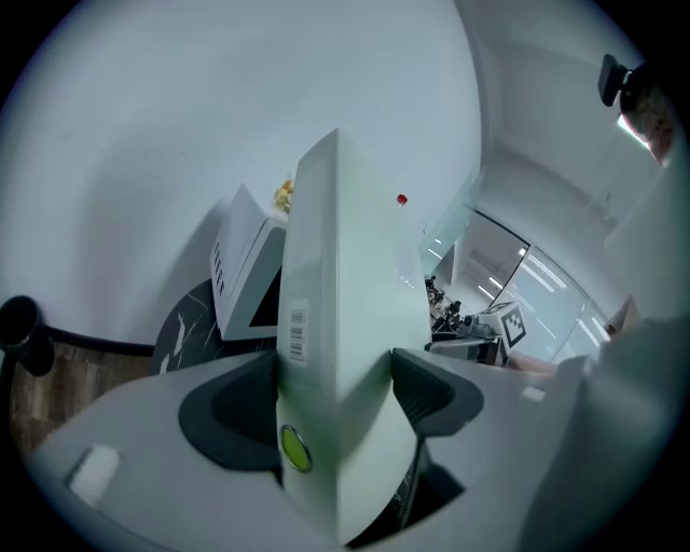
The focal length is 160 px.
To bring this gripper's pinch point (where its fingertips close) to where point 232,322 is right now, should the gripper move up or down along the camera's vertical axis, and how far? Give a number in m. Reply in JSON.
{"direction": "down", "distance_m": 0.031}

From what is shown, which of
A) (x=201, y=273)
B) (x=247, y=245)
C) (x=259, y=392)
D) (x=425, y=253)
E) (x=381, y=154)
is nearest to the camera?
(x=259, y=392)

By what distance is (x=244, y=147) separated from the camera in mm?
336

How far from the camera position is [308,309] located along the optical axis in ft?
0.258

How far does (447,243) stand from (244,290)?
7.700 feet

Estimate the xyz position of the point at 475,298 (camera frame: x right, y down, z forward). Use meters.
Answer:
(4.441, 0.804, 4.580)

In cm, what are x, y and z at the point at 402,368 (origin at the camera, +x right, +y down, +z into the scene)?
(3.2, 5.1, 7.9)

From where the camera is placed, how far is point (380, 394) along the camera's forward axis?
8.2 cm

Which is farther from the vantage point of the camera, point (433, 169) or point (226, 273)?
point (433, 169)

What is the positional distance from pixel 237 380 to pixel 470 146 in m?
1.884

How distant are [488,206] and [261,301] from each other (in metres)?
2.943

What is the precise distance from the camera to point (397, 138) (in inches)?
23.28

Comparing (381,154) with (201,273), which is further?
(381,154)

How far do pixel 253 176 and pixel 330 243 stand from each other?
0.499 meters

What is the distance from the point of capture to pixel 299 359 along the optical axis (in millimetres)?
74

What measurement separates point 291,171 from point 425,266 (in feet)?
6.202

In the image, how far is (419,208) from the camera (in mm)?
1081

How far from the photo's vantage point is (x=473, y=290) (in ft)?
15.300

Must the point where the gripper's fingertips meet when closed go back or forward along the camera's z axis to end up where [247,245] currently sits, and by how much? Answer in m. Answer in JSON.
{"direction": "forward", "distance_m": 0.112}

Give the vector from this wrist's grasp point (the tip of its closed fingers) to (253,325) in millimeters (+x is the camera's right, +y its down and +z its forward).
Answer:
(-181, 44, 171)

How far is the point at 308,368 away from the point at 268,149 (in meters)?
0.550

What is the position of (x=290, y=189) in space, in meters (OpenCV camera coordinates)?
(-0.125, -0.198, 0.343)

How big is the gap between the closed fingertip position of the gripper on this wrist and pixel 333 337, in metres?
0.051

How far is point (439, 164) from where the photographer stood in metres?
0.886

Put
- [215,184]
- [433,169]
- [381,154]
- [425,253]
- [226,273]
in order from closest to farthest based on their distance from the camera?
[226,273] < [215,184] < [381,154] < [433,169] < [425,253]

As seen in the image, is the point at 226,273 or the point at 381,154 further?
the point at 381,154

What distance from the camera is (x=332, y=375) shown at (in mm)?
64
